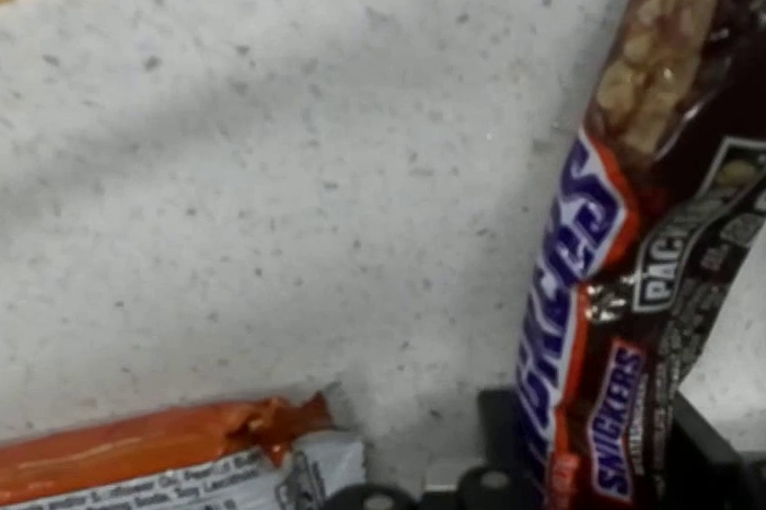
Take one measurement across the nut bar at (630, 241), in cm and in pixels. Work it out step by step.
Actual size ≈ 3.2 cm
Edges: (550, 211), (731, 279)
Size in the image = √((731 − 550)² + (279 − 211)²) = 193 px
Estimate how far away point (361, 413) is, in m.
0.172
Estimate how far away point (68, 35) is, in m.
0.140
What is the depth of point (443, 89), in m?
0.143
